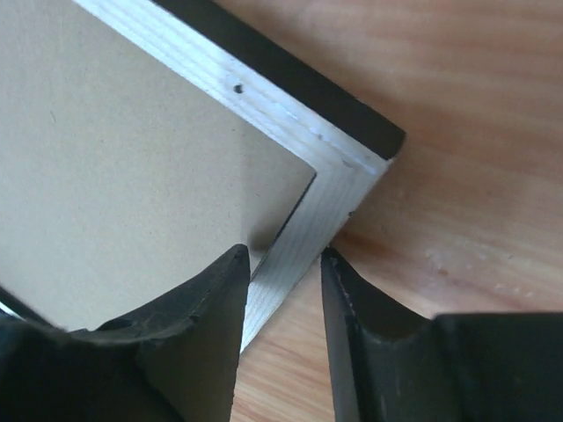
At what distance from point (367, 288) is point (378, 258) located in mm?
47

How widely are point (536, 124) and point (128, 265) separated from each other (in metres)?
0.209

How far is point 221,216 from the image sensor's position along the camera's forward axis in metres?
0.159

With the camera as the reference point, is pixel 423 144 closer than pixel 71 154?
Yes

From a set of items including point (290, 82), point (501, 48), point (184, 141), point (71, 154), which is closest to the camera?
point (501, 48)

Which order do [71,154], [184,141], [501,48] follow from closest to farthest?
[501,48] → [184,141] → [71,154]

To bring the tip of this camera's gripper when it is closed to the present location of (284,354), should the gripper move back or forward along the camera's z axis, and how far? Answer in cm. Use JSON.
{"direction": "forward", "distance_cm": 5.9}

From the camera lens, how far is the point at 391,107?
0.107 metres

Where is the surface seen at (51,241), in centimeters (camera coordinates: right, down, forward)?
(-15.2, 2.0, 25.6)

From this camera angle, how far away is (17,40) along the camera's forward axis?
0.158 m

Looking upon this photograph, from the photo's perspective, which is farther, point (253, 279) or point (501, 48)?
point (253, 279)

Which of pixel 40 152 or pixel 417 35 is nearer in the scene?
pixel 417 35

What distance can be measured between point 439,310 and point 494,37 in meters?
0.096

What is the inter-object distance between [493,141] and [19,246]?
31.7cm

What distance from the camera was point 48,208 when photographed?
0.758ft

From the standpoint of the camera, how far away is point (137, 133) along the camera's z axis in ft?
0.507

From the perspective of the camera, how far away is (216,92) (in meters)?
0.115

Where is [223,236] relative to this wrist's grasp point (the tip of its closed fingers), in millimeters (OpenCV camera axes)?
(-26, -6, 16)

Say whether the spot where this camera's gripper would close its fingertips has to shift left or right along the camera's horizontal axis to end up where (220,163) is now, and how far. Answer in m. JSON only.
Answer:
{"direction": "left", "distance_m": 0.024}

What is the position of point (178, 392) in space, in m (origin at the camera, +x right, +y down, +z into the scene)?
(-0.019, 0.033, 0.070)

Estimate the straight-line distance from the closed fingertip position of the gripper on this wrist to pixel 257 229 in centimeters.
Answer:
1.5

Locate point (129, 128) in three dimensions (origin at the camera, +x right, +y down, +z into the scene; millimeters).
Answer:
(-61, -33, 155)

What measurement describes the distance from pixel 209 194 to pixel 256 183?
2.5cm

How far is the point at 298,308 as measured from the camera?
0.587 ft

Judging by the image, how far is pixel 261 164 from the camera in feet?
0.437

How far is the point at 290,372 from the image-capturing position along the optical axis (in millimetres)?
217
